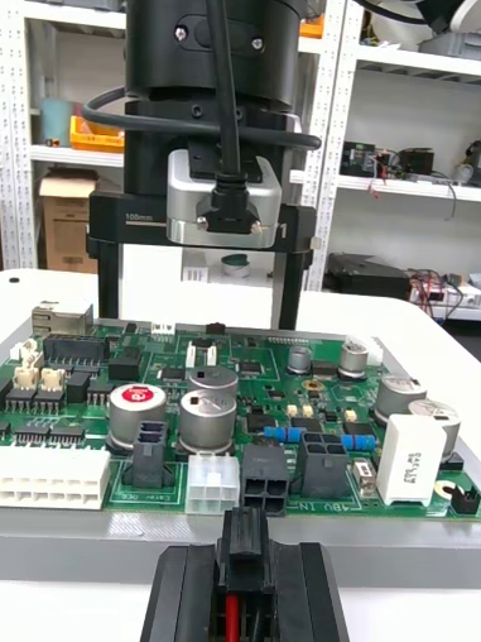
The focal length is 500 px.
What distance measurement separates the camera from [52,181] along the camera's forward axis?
244.1 cm

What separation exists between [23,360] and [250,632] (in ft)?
0.520

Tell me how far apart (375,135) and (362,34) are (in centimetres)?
60.8

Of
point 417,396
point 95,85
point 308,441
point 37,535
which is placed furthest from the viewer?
point 95,85

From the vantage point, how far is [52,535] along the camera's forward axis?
0.429ft

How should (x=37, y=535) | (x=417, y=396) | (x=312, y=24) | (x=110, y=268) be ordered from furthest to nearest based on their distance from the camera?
(x=312, y=24) > (x=110, y=268) > (x=417, y=396) > (x=37, y=535)

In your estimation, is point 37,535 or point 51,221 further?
point 51,221

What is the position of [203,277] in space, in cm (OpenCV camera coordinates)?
(-20.2, -24.0, 277.9)

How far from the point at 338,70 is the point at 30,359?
8.431 feet

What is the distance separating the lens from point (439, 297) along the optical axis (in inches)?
113.86

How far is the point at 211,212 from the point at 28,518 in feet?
0.354

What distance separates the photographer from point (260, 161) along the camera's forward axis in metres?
0.204

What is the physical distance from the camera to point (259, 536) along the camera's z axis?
0.105 meters

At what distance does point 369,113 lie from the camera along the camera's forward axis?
9.649ft

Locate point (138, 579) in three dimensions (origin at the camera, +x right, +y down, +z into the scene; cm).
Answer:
(-2.8, 7.1, 13.5)

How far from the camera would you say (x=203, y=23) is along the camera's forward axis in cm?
22.7

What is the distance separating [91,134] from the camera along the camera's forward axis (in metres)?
2.447

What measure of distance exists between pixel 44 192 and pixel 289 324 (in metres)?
2.419

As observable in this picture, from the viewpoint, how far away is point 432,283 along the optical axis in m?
2.903

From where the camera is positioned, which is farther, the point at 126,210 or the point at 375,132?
the point at 375,132

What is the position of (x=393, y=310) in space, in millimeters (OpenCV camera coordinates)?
(269, -18, 865)

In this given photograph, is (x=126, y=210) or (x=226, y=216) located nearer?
(x=226, y=216)

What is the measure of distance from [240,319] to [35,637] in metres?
0.605
